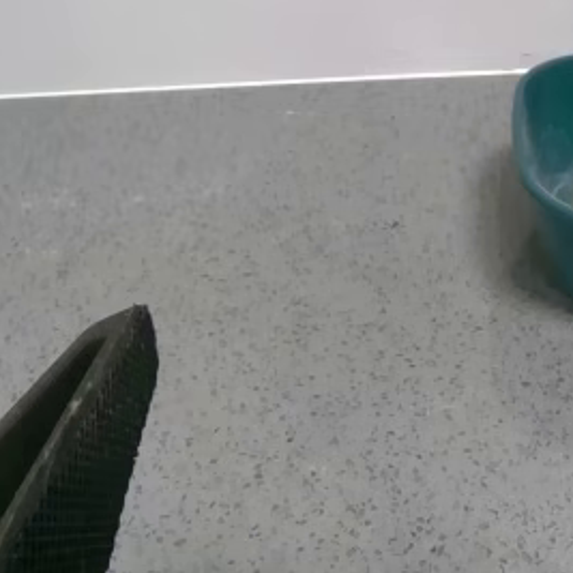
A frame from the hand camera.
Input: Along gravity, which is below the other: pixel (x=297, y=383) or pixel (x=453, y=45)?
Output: It's pixel (x=297, y=383).
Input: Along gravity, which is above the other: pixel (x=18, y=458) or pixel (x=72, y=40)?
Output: Pixel (x=18, y=458) is higher.
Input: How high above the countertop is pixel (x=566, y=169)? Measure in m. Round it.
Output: It's 0.02 m up.
